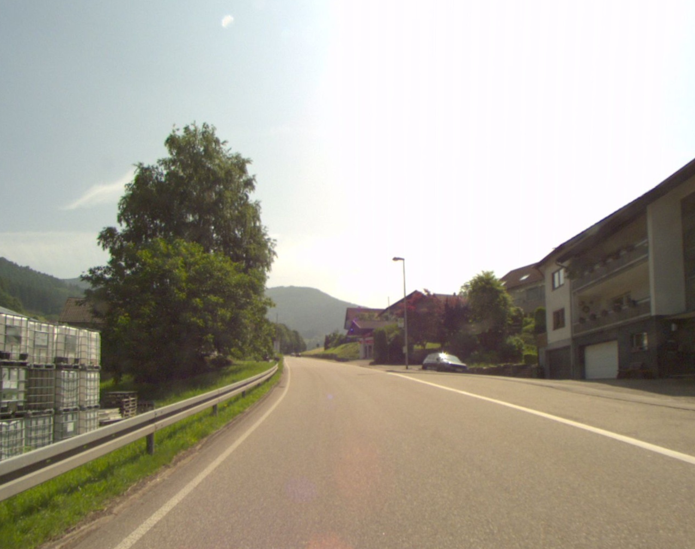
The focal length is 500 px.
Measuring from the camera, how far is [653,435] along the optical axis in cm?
877

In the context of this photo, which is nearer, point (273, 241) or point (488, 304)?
point (273, 241)

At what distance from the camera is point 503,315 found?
47.9m

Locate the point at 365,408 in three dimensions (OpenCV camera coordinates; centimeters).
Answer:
(50, 387, 1391)

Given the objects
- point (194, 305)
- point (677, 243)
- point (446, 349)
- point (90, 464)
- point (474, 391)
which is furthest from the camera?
point (446, 349)

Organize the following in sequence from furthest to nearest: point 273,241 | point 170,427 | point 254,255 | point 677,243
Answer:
point 273,241, point 254,255, point 677,243, point 170,427

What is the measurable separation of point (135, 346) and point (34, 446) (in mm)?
13545

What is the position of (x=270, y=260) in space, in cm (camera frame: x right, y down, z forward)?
(-583, -91, 3798)

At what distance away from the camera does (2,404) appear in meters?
10.3

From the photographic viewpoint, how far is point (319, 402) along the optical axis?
619 inches

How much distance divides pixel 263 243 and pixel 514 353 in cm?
2397

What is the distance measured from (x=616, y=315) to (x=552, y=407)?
14883 mm

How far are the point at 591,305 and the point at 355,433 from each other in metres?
26.4

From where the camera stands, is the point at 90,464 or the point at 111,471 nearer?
the point at 90,464

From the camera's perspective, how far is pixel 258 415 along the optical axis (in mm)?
12780

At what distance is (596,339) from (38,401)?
26.8m

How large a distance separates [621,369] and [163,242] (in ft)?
86.4

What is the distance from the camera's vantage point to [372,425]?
10729mm

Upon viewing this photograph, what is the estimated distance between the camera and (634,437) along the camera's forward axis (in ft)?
27.9

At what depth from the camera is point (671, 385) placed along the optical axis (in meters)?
18.9

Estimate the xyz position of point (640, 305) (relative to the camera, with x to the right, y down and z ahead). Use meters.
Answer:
(13.66, 1.52, 23.31)

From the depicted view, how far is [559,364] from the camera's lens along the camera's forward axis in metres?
34.3

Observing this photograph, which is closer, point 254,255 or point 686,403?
point 686,403
